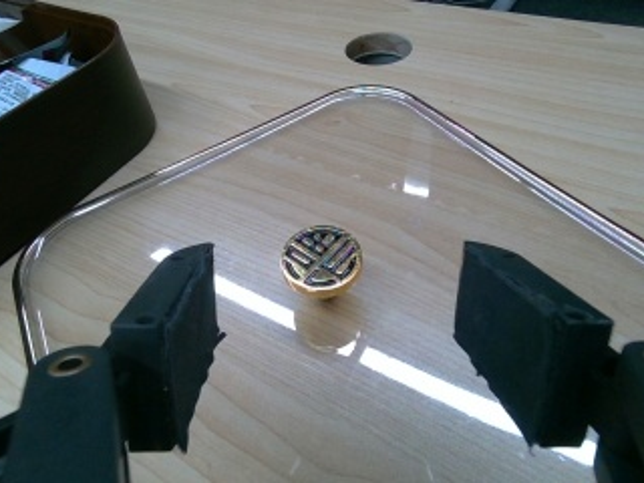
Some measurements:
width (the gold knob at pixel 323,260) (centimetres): 3.2
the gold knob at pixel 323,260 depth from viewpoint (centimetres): 17.5
